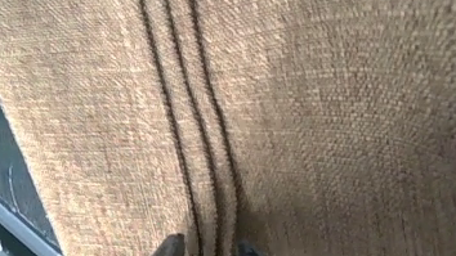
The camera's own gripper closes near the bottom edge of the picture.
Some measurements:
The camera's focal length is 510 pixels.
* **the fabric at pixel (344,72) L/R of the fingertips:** Right.
